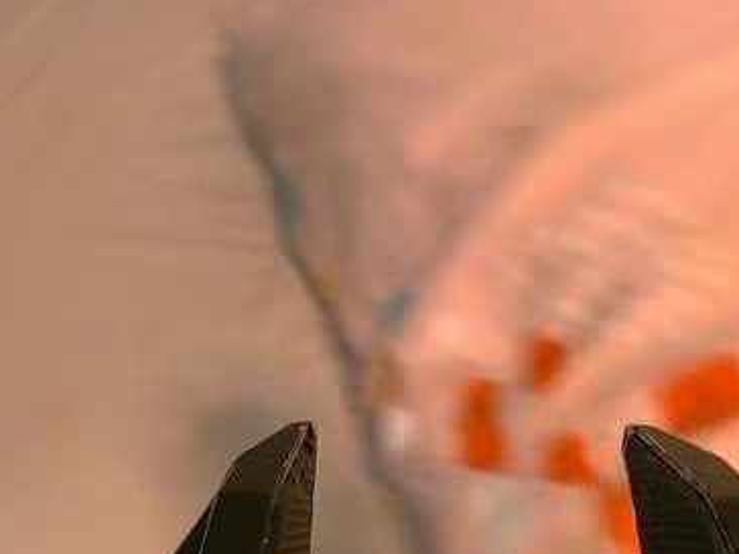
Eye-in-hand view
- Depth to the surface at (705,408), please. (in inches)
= 9.1
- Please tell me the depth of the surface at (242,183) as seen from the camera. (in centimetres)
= 51.1
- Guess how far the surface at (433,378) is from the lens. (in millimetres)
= 294
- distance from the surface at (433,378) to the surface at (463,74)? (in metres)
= 0.122
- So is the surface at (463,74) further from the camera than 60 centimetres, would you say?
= no
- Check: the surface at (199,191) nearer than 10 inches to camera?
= no
